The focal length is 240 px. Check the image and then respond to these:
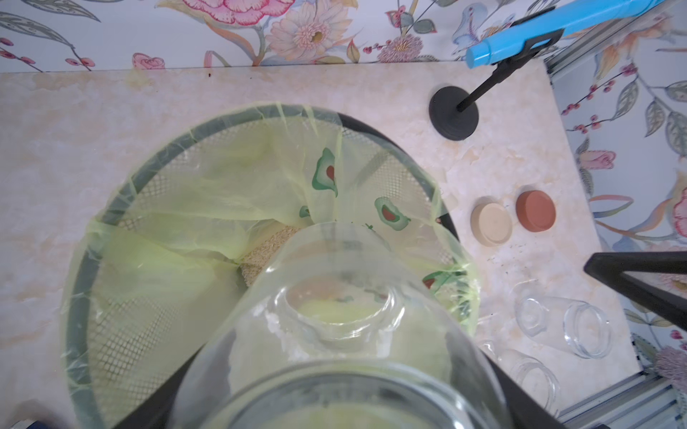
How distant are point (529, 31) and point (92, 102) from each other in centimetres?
63.3

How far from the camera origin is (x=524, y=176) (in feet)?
1.750

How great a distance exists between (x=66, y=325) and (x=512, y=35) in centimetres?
48.4

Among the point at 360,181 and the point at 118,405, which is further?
the point at 360,181

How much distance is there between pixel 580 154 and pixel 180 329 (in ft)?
2.939

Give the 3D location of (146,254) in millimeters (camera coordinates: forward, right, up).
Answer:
(154, -124, -27)

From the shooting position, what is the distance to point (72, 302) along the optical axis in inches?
4.76

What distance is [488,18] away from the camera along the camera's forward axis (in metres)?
0.450

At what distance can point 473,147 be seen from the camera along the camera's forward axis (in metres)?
0.516

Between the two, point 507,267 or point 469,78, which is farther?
point 469,78

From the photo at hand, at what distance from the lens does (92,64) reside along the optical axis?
36.9 cm

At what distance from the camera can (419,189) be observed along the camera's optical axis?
0.168m

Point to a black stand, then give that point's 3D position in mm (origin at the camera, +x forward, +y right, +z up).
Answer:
[454,118], at (498, 236, 176)

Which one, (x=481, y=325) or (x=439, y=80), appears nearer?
(x=481, y=325)

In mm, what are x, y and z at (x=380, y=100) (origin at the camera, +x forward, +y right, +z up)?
(483, 80, 204)

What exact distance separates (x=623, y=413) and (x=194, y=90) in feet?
3.352

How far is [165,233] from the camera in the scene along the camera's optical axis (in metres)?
0.165

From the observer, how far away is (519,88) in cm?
57.4
